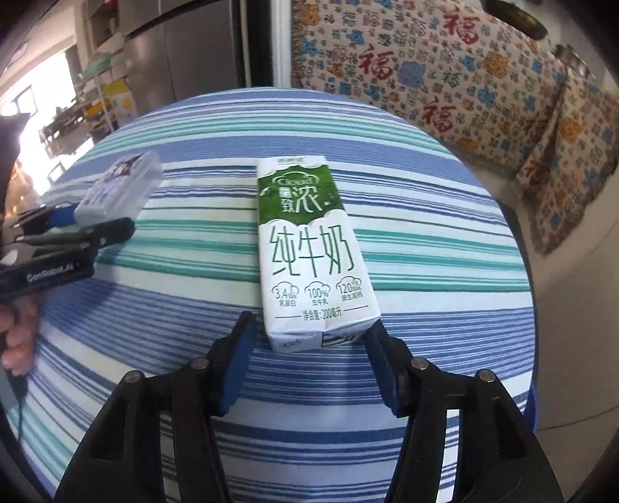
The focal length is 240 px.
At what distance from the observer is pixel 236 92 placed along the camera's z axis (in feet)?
1.102

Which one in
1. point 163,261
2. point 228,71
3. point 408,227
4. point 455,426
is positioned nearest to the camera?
point 455,426

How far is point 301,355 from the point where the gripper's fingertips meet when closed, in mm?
24

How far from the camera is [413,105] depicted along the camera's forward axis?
627mm

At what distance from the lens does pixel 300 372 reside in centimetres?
10.3

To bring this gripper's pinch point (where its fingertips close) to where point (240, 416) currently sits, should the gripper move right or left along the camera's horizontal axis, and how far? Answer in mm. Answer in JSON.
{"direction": "left", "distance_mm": 31}

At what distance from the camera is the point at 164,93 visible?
0.849 metres

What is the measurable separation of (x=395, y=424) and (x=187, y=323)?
11.7 cm

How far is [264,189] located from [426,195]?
0.139 m

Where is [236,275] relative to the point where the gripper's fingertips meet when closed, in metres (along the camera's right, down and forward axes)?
(-0.040, -0.026, 0.001)

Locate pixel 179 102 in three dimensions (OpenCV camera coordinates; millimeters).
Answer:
(-231, -282, 326)

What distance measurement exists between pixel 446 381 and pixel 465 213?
0.164 metres

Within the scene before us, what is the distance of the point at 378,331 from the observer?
0.095 metres

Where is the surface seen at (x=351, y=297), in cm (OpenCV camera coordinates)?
(1.8, 1.6, 9.4)

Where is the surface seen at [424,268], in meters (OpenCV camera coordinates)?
(0.076, 0.008, 0.140)

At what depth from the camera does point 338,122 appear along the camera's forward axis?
25.4cm

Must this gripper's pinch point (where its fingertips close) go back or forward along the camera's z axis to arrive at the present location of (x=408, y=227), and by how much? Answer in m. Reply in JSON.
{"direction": "forward", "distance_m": 0.030}

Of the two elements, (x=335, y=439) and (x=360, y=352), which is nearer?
(x=335, y=439)

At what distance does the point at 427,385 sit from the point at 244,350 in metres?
0.071

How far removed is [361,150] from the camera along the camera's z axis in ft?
0.702

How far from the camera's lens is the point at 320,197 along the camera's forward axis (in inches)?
4.70

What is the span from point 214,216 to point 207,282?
52mm

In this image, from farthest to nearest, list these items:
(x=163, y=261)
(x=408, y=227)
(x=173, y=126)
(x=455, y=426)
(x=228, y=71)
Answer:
(x=228, y=71)
(x=173, y=126)
(x=408, y=227)
(x=163, y=261)
(x=455, y=426)

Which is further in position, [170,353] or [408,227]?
[408,227]

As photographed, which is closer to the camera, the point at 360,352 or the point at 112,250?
the point at 360,352

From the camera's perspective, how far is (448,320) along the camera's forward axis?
0.391ft

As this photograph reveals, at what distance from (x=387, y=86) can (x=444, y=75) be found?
0.206 metres
